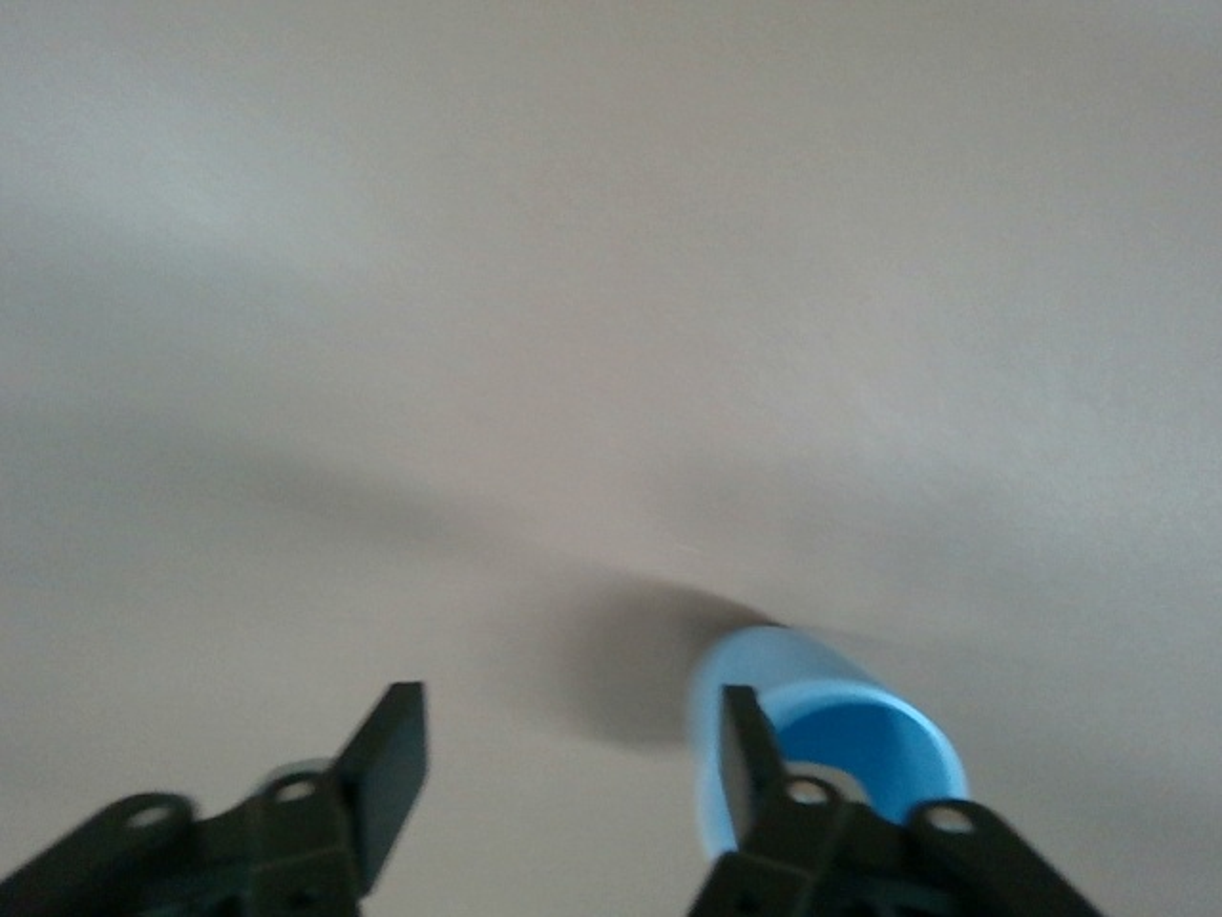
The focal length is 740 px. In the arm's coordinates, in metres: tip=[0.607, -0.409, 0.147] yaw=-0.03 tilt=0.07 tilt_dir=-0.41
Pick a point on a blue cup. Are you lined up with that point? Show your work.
Blue cup: at (825, 734)
Going straight down, the gripper lands at: (568, 579)
Offset right in the picture ~ 0.091 m
Offset up in the picture ~ -0.048 m
Picture right, in the arm's axes = (cos(yaw), sin(yaw)) = (cos(-0.03), sin(-0.03)) = (1.000, -0.030)
Picture up, in the arm's axes = (-sin(yaw), cos(yaw)) = (0.030, 1.000)
Move = offset right * picture right + offset up * picture up = 0.091 * (1.000, -0.030) + (-0.048) * (0.030, 1.000) = (0.090, -0.051) m
Goal = tip + move = (0.607, -0.409) + (0.090, -0.051) = (0.697, -0.460) m
Length of the move = sqrt(0.090**2 + (-0.051)**2) = 0.103 m
Lined up (within 0.02 m)? 0.103 >= 0.02, so no
